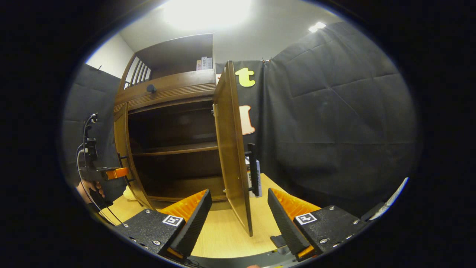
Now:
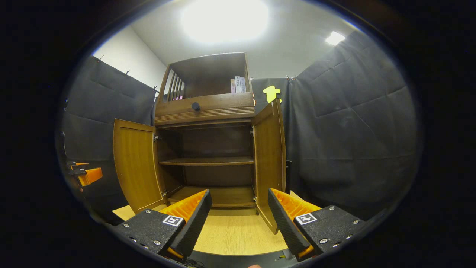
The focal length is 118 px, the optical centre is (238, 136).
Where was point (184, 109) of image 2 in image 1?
[141, 94]
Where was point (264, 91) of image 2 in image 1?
[236, 73]
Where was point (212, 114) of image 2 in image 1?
[168, 95]
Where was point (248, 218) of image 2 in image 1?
[222, 214]
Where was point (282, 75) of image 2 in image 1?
[257, 58]
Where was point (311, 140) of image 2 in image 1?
[286, 122]
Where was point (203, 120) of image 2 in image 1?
[159, 102]
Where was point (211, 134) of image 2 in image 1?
[177, 121]
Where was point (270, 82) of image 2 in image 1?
[243, 65]
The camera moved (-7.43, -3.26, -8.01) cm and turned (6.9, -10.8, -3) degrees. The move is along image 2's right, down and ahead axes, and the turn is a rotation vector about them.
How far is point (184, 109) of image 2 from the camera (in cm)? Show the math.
Same point in image 1: (141, 94)
Lens distortion: too large to triangulate
Depth by eye ≈ 57.5 cm
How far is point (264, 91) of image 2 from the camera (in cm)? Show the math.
Same point in image 1: (236, 73)
Lens distortion: too large to triangulate
Depth by eye ≈ 138.0 cm
